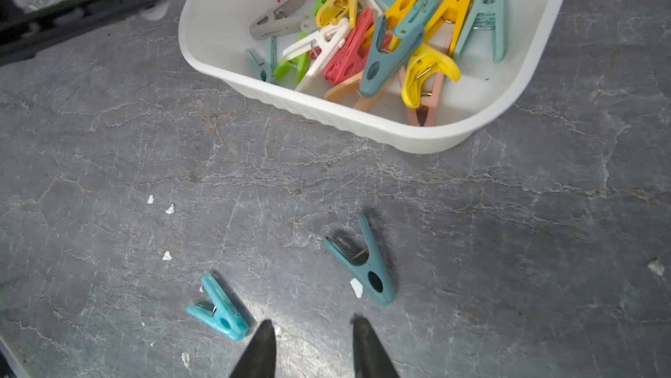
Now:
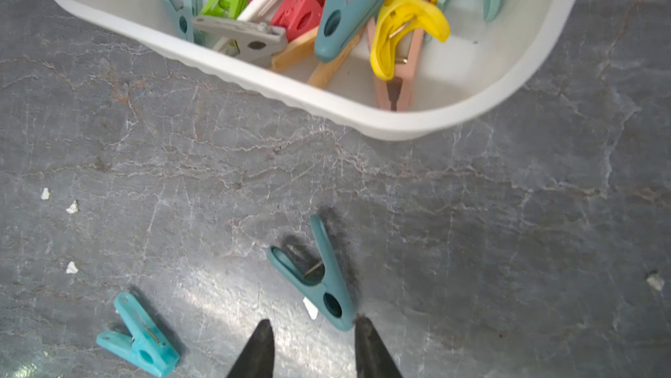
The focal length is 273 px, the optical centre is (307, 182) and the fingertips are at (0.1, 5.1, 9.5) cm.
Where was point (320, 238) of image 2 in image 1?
[365, 229]
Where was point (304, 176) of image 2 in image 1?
[351, 184]
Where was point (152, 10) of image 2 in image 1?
[239, 65]
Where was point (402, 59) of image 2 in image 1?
[427, 93]
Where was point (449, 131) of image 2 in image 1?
[468, 146]
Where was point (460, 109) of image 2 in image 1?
[470, 122]
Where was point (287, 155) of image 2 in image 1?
[337, 167]
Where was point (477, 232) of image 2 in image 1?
[495, 227]
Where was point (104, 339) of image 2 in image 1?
[192, 309]
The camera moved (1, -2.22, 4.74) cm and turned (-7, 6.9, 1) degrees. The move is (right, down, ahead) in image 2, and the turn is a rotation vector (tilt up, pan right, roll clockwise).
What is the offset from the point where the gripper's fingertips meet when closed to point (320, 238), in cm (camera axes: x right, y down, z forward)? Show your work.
Same point in image 1: (365, 229)
Lens distortion: small
Without the rotation = (365, 229) rotated by (7, -6.9, -1) degrees = (331, 194)
Shift in y = 194 - 238 = -44 px
Pixels from centre = 194 - 182 = 12 px
Depth = (focal length × move down - pixels from centre × move ahead) / shift = (273 × (-2.22) - 12 × 4.74) / (-44) = (-606.06 - 56.88) / (-44) = -662.94 / (-44) = 15.1 cm
Right of the camera ≈ 0.7 cm
Down from the camera ≈ 2.9 cm
From the fingertips = (right, down, depth) - fingertips = (0.7, 2.9, 15.1) - (0.1, 5.1, 9.5) = (0.6, -2.2, 5.6) cm
Is that point where the fingertips would close? no
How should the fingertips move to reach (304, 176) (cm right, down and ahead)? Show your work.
Same point in image 1: (351, 184)
Lens distortion: small
Without the rotation = (351, 184) rotated by (7, -6.9, -1) degrees = (318, 150)
Shift in y = 150 - 176 = -26 px
Pixels from centre = 150 - 182 = -32 px
Depth = (focal length × move down - pixels from centre × move ahead) / shift = (273 × (-2.22) - (-32) × 4.74) / (-26) = (-606.06 - (-151.68)) / (-26) = -454.38 / (-26) = 17.5 cm
Right of the camera = (x - centre x) × depth / focal length = (304 - 307) × 17.5 / 273 = -0.2 cm
Down from the camera = (y - centre y) × depth / focal length = (176 - 182) × 17.5 / 273 = -0.4 cm
From the fingertips = (right, down, depth) - fingertips = (-0.2, -0.4, 17.5) - (0.1, 5.1, 9.5) = (-0.3, -5.5, 8.0) cm
Is that point where the fingertips would close? no
